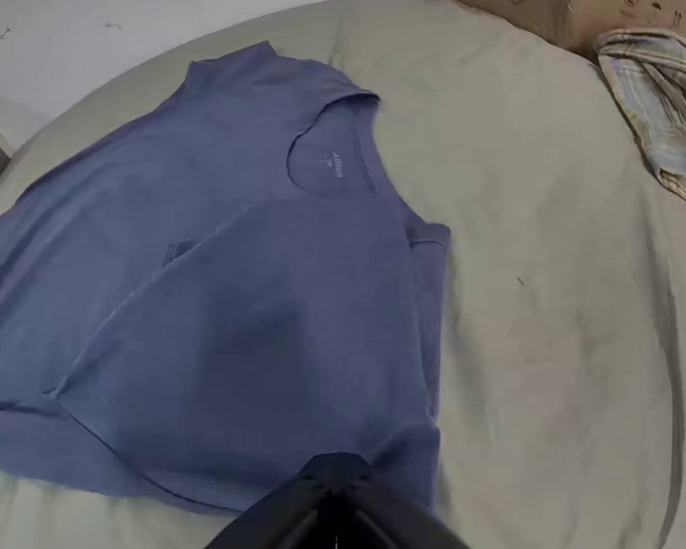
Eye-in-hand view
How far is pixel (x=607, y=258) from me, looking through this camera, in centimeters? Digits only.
17.1
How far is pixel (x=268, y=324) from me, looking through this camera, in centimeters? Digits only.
16.5
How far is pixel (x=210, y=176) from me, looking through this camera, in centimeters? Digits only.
27.1
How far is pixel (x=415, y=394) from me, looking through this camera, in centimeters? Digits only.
14.0
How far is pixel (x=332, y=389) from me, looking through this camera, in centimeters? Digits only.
14.7
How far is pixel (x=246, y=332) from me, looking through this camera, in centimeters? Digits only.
16.5
